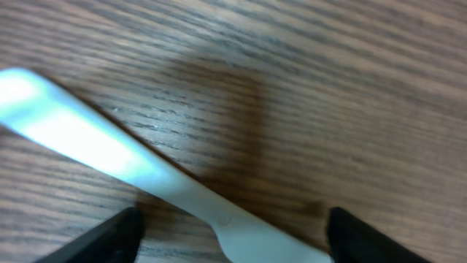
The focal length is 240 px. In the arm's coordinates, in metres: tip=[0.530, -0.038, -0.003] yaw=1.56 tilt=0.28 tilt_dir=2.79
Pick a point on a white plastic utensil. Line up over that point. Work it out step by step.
White plastic utensil: pixel (42, 112)
Spot straight below the gripper: (229, 211)
Offset right in the picture ≈ -0.070 m
Offset up in the picture ≈ 0.041 m
Picture right, in the arm's axes = (cos(yaw), sin(yaw)) = (cos(1.56), sin(1.56)) = (0.011, 1.000)
Picture up, in the arm's axes = (-sin(yaw), cos(yaw)) = (-1.000, 0.011)
Move = offset right × picture right + offset up × picture up = -0.070 × (0.011, 1.000) + 0.041 × (-1.000, 0.011) = (-0.042, -0.070) m
Goal = tip + move = (0.530, -0.038) + (-0.042, -0.070) = (0.488, -0.108) m
Length of the move = √((-0.042)² + (-0.070)²) = 0.082 m
Already lined up (within 0.02 m)? 0.082 ≥ 0.02, so no
